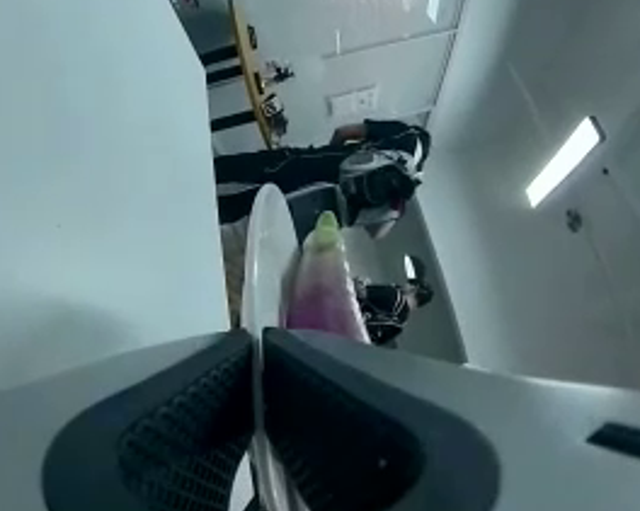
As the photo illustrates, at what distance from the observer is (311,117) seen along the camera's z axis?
3290 millimetres

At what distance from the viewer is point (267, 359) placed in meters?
0.11

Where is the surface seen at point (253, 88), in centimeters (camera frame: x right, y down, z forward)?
(-30.8, -79.8, 161.1)

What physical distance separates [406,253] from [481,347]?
4.449 ft

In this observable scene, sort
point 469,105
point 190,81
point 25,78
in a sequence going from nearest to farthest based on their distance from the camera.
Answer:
point 25,78
point 190,81
point 469,105

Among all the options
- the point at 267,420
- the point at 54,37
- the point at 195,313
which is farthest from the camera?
the point at 195,313

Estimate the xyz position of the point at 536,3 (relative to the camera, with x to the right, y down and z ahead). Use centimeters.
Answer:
(191.1, -192.9, 242.7)

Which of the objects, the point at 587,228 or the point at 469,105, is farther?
the point at 469,105

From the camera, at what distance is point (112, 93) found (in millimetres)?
231

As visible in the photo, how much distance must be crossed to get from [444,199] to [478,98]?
1230 millimetres

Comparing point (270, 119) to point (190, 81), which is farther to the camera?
point (270, 119)

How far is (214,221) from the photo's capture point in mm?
462

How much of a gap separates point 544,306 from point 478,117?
6.860 feet

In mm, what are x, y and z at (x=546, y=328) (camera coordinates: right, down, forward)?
(2215, 788, 3542)

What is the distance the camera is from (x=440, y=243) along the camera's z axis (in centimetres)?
424.1

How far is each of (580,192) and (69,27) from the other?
343.6cm

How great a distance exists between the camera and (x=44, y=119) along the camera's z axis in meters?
0.15

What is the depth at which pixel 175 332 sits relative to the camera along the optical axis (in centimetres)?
29.6

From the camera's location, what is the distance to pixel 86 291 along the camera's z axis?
0.18m

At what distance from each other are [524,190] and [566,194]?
2.013 ft

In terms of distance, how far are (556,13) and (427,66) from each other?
1183 mm

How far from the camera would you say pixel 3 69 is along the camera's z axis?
12.0cm

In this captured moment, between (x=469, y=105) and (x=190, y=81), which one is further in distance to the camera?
(x=469, y=105)
